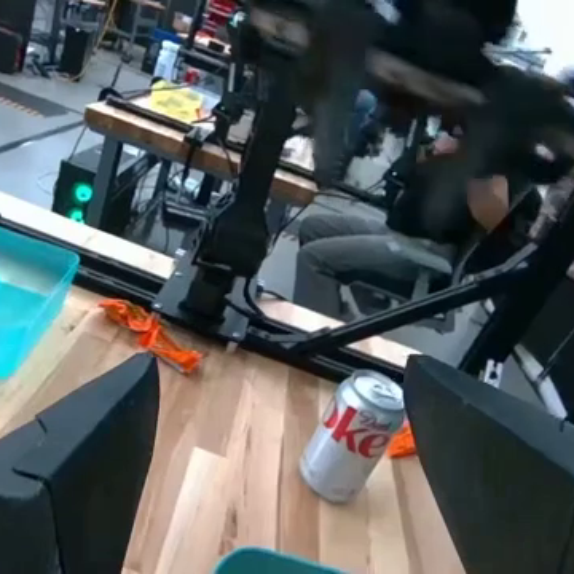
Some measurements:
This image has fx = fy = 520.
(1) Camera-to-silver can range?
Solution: ~46.4 cm
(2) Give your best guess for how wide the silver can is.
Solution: ~6.5 cm
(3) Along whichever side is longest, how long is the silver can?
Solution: ~13.1 cm
